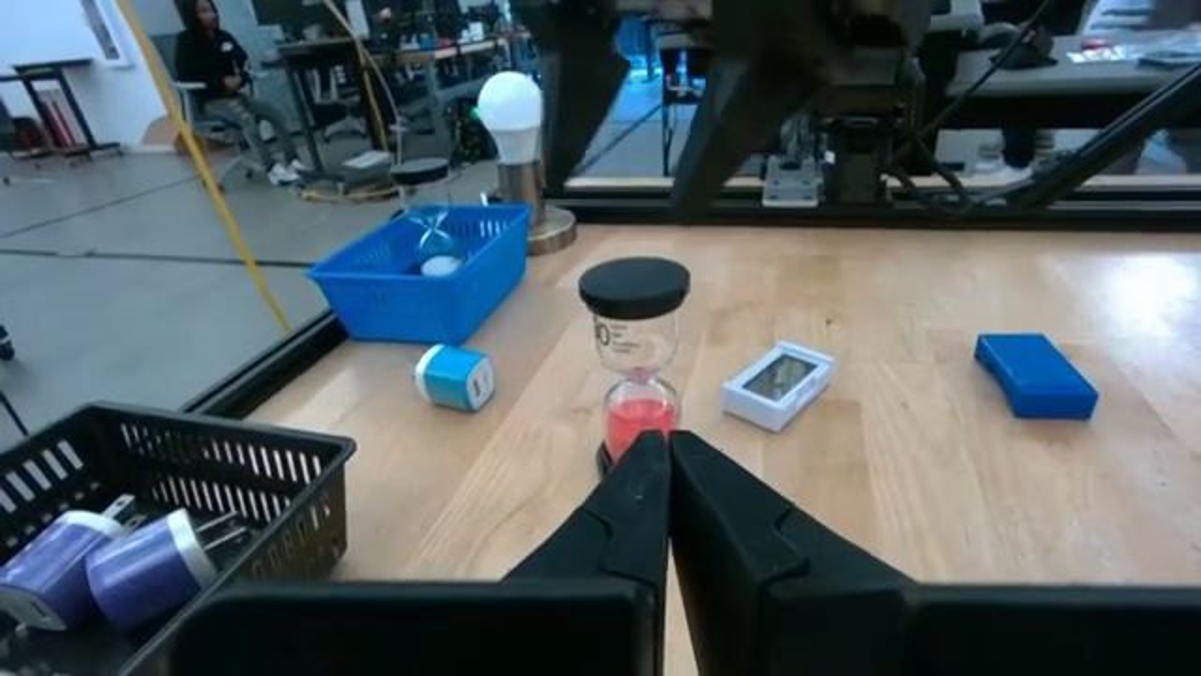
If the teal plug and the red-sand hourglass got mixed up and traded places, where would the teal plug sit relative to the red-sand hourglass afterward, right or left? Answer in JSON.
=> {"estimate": "right"}
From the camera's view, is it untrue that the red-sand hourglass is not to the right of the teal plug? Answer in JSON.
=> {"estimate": "yes"}
